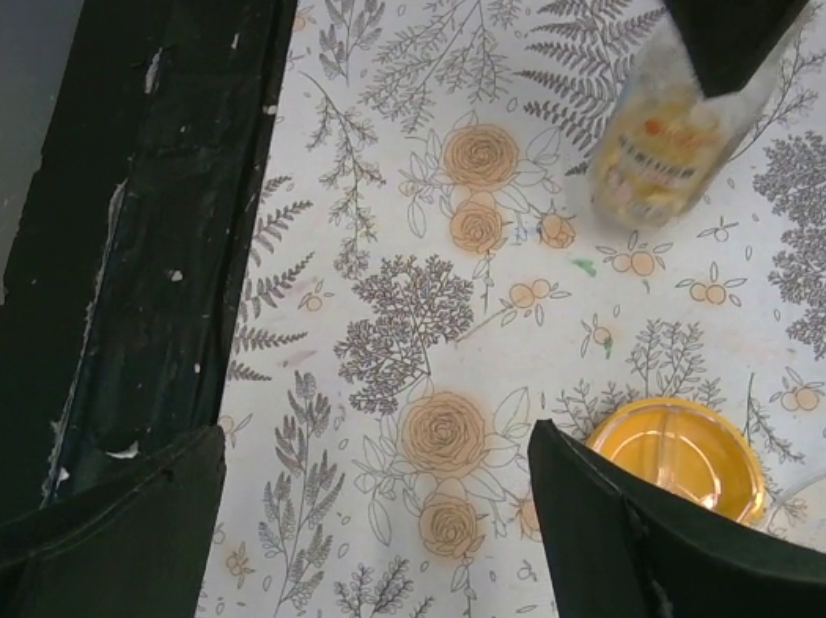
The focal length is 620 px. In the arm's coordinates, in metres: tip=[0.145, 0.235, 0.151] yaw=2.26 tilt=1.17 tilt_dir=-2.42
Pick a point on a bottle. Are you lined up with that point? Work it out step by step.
Bottle: pixel (667, 142)
Where the gripper would land if it went straight down: (401, 494)
Gap right in the picture: about 0.108 m
Gap up in the picture: about 0.128 m
Picture right, in the arm's axes = (cos(yaw), sin(yaw)) = (cos(2.26), sin(2.26)) = (-0.636, 0.772)
Picture up, in the arm's axes = (-sin(yaw), cos(yaw)) = (-0.772, -0.636)
Move = gap right * picture right + gap up * picture up = 0.108 * (-0.636, 0.772) + 0.128 * (-0.772, -0.636) = (-0.168, 0.002) m
New position = tip + move = (0.145, 0.235) + (-0.168, 0.002) = (-0.023, 0.237) m
Distance to move = sqrt((-0.168)^2 + 0.002^2) = 0.168 m
Lined up (within 0.02 m)? 0.168 >= 0.02, so no
